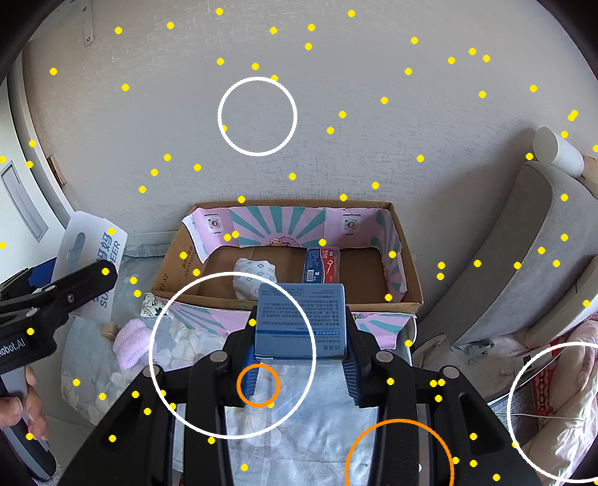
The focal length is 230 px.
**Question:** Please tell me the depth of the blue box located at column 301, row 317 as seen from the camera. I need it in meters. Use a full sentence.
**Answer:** Relative to the camera, the blue box located at column 301, row 317 sits at a depth of 0.097m.

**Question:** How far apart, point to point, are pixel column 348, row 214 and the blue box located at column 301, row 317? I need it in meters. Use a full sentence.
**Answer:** The actual distance between pixel column 348, row 214 and the blue box located at column 301, row 317 is close to 0.256m.

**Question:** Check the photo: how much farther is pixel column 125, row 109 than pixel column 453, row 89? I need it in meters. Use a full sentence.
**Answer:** From the camera, pixel column 125, row 109 is more distant than pixel column 453, row 89 by 0.044m.

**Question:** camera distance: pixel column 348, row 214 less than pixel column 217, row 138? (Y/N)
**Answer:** N

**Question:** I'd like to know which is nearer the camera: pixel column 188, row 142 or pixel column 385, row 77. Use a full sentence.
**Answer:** Between pixel column 385, row 77 and pixel column 188, row 142, the nearer to the camera turns out to be pixel column 385, row 77.

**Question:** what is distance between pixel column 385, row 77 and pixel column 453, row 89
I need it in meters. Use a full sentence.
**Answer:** The 3D distance between pixel column 385, row 77 and pixel column 453, row 89 comes to 0.096m.

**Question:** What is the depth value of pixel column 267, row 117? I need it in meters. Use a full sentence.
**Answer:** The distance from the camera to pixel column 267, row 117 is 0.254m.

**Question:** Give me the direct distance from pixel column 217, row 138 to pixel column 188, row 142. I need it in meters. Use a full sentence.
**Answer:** The real-world distance between pixel column 217, row 138 and pixel column 188, row 142 is approximately 0.047m.

